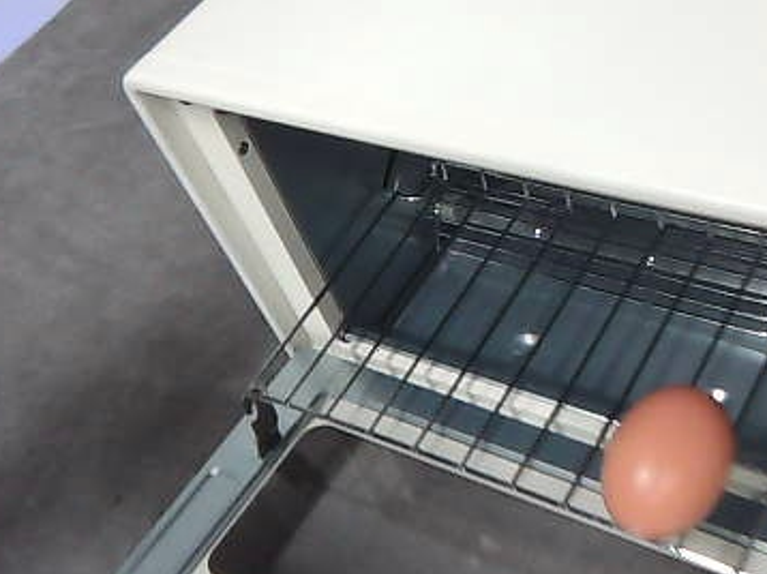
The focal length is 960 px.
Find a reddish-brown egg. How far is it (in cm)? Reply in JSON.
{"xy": [671, 461], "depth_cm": 34.1}
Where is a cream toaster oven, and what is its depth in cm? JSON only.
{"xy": [656, 46], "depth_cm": 30.4}
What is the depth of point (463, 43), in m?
0.327
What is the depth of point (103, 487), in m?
0.512
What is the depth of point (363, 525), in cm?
46.5
